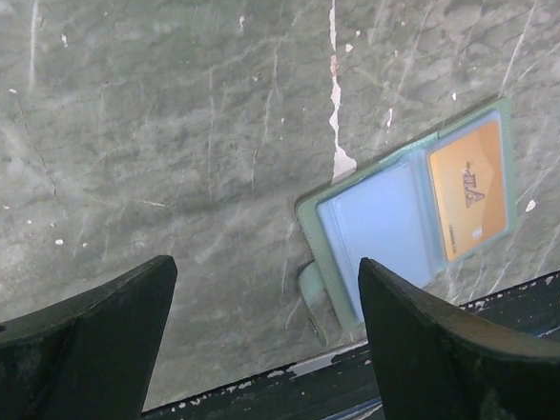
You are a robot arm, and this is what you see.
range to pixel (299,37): 18.8 centimetres
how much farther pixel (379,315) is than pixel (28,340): 5.4 centimetres
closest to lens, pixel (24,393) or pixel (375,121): Pixel (24,393)
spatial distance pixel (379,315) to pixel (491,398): 6.2 centimetres
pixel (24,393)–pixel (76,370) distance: 1.5 centimetres
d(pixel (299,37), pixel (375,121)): 6.5 centimetres
